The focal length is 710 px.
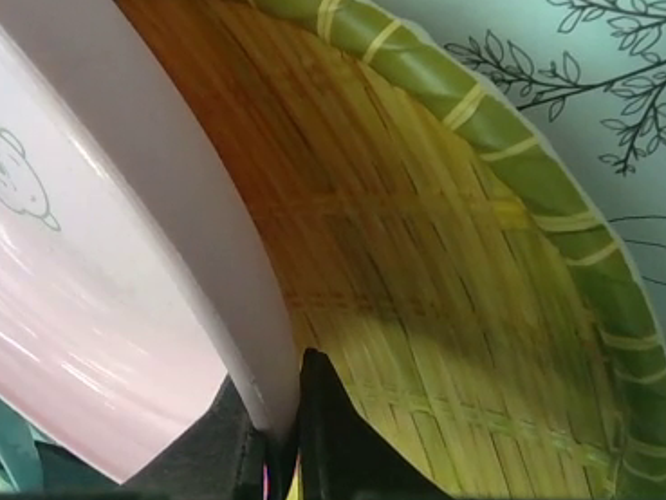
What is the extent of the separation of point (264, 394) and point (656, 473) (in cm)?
6.9

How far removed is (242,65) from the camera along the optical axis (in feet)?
0.42

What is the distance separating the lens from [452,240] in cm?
12.7

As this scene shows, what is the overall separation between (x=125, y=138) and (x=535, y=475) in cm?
11.5

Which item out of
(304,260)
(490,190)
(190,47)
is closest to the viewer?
(490,190)

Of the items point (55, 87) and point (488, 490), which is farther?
point (488, 490)

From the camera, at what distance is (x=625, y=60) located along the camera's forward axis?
0.11 meters

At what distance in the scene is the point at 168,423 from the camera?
18.8cm

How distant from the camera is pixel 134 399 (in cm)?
19.5

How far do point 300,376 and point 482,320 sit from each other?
0.04m

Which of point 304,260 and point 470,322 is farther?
point 304,260

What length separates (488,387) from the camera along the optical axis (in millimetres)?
147

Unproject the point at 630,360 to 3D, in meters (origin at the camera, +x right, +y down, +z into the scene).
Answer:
(0.045, 0.017, 0.108)

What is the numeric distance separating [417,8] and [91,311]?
4.53 inches

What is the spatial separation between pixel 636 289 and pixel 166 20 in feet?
0.30

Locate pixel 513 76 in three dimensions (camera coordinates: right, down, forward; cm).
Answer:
(3.0, -2.8, 11.9)

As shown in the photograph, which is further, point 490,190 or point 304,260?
point 304,260

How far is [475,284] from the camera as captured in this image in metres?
0.13

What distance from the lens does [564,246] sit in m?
0.10

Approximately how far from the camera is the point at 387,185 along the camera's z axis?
0.13 meters

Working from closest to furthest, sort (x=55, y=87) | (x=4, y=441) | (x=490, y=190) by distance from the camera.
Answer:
1. (x=55, y=87)
2. (x=490, y=190)
3. (x=4, y=441)

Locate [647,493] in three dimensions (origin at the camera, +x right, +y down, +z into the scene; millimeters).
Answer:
(54, 42, 122)

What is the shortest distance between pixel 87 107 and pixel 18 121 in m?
0.07
